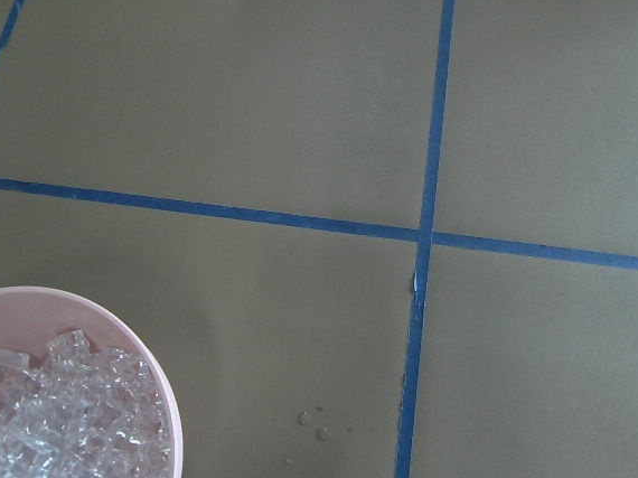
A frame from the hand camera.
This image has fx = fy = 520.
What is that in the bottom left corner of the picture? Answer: It's a round, pale pink container filled with clear, glassy-looking pieces.
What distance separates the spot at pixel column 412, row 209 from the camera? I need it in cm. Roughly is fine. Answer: Approx. 41 cm
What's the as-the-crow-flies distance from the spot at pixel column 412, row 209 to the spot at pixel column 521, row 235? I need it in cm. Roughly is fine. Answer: Approx. 9 cm
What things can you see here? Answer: A pink round container of clear chunky pieces, a grey-brown surface with blue lines, and a few clear droplets.
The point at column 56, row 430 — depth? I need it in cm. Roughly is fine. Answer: Approx. 33 cm
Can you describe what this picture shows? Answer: It looks down on a grey-brown surface crossed by blue lines, with part of a pink container of clear pieces at the lower left and a few droplets near the bottom.
